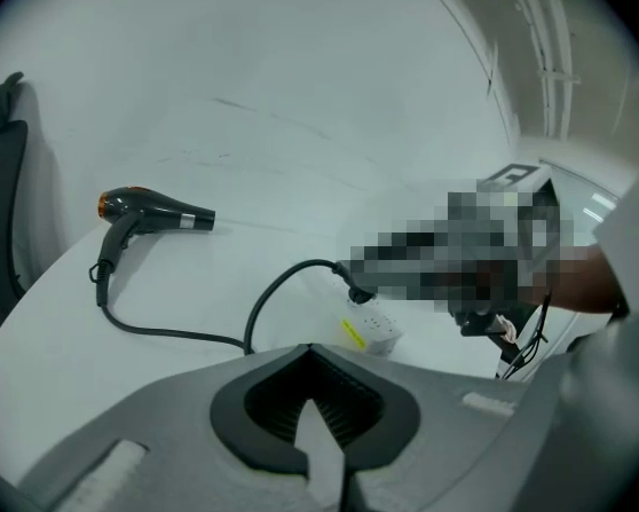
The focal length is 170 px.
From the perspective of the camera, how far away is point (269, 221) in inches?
20.24

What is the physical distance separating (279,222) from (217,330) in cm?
41.1

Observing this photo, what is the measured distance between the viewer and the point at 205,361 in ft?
0.427

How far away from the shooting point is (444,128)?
626 mm

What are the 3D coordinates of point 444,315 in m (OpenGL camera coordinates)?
(0.338, -0.158, -0.393)

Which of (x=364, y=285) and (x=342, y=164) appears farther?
(x=342, y=164)

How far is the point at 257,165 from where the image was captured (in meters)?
0.425

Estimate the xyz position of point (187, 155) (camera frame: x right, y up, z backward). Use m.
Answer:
(-0.327, 0.255, -0.332)

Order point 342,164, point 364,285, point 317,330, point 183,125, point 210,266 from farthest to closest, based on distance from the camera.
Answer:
point 342,164, point 183,125, point 210,266, point 317,330, point 364,285

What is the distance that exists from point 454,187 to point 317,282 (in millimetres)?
1090

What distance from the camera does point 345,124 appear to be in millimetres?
463

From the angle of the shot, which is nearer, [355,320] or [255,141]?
[355,320]

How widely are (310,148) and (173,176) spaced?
38.4 centimetres

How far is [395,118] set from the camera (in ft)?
1.685

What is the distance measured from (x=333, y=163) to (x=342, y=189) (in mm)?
95

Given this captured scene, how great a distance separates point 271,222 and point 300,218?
0.312ft

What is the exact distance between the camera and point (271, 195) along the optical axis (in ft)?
1.577

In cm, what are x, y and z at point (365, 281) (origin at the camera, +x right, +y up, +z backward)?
(4.1, -2.2, -14.8)

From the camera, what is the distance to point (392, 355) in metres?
0.222

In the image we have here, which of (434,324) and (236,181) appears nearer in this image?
(434,324)

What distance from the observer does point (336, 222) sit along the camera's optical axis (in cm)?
62.5

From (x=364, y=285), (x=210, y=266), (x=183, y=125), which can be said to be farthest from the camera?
(x=183, y=125)

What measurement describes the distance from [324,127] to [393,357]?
58.1cm
